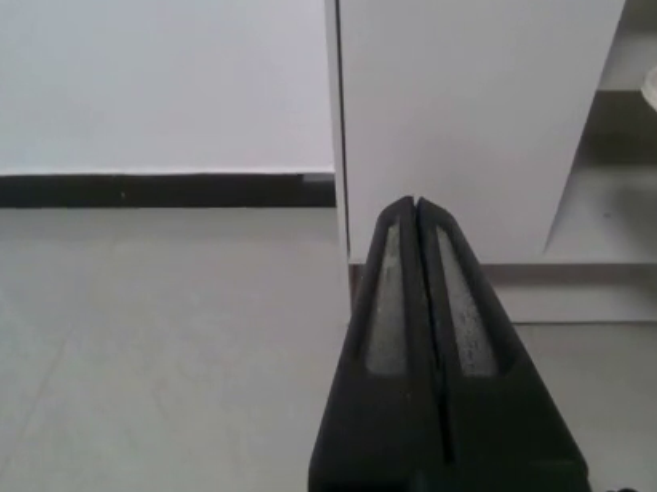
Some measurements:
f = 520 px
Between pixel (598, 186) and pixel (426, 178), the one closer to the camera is pixel (426, 178).
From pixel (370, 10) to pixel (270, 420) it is fifty-three centimetres.
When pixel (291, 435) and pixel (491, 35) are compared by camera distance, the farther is pixel (291, 435).
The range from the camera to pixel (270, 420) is seventy-one centimetres.
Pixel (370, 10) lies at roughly forty-six centimetres from the camera.
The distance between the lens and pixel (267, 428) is seventy-one centimetres.
